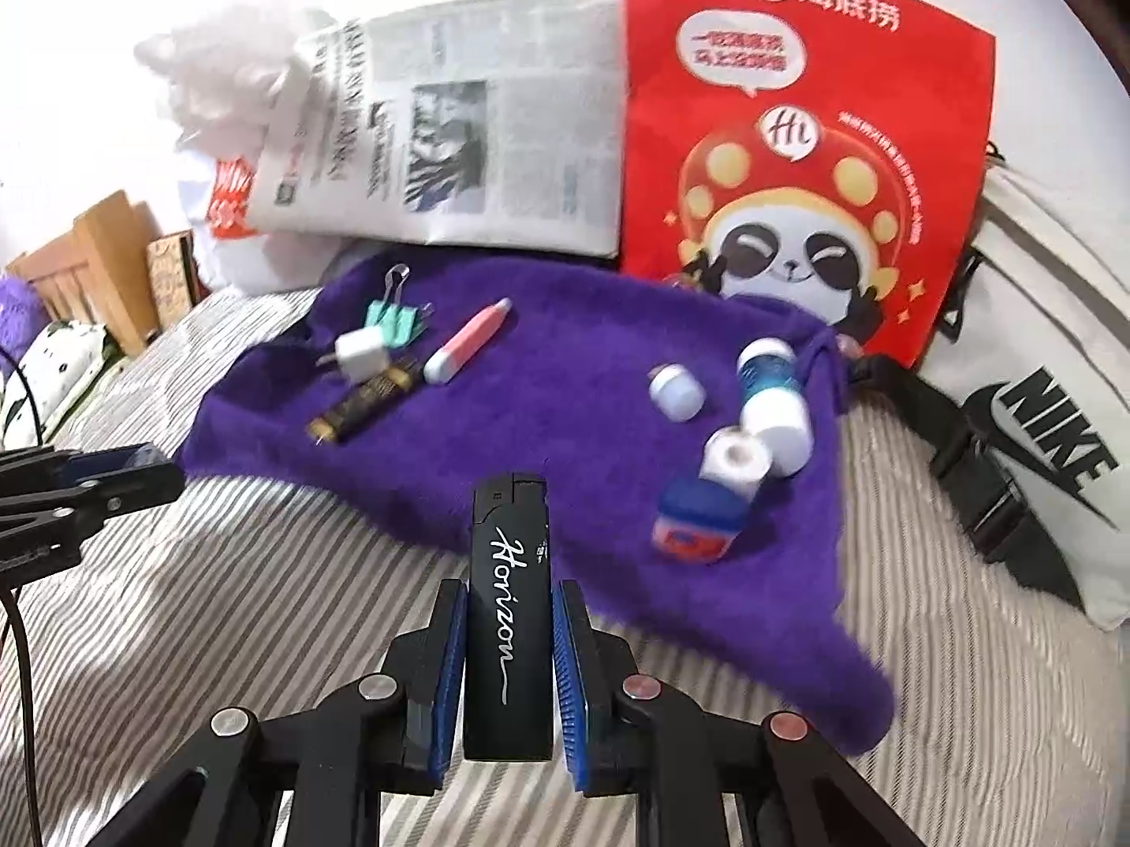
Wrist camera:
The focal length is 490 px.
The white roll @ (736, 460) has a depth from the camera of 7.5 inches.
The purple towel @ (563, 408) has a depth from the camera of 10.3 inches.
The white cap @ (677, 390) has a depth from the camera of 9.5 inches.
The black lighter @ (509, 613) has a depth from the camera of 4.5 inches.
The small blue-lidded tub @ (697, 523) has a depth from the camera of 6.9 inches.
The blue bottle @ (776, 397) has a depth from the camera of 8.2 inches.
